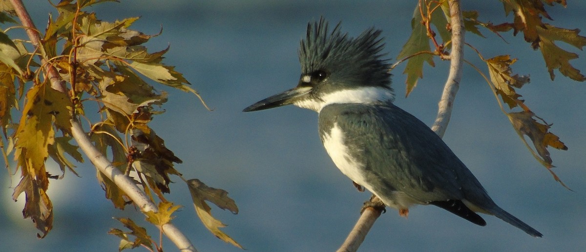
distance the belted kingfisher located at <380, 128> to the surface at <339, 113>:
42 mm
dist the surface at <60, 81> to the surface at <374, 71>:
328 mm
depth offset the surface at <507, 89> relative to the surface at <60, 81>:
149 mm
depth to the belted kingfisher:
835 mm
the surface at <339, 113> z distance from camera:
858 mm
